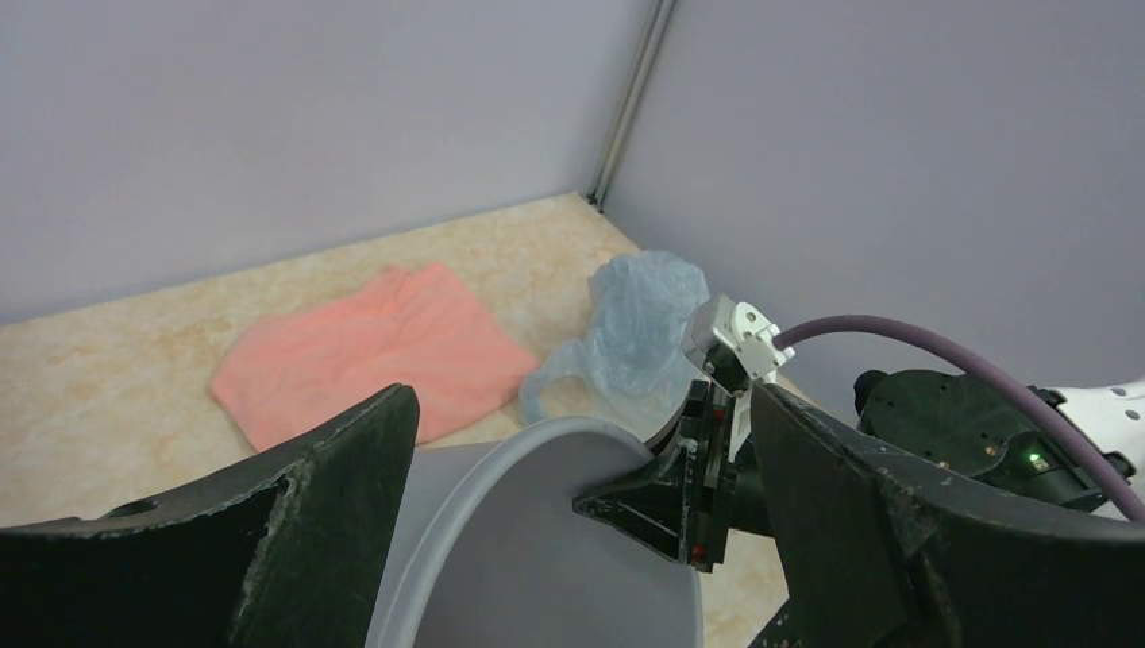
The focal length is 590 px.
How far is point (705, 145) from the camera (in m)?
0.94
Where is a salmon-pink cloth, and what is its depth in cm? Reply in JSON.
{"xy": [411, 334], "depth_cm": 71.2}
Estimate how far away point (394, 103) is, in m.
0.73
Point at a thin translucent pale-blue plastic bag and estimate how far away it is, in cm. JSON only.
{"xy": [633, 370], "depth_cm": 68.5}
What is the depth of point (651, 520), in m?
0.36
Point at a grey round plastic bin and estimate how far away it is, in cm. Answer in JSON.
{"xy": [515, 574], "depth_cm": 38.5}
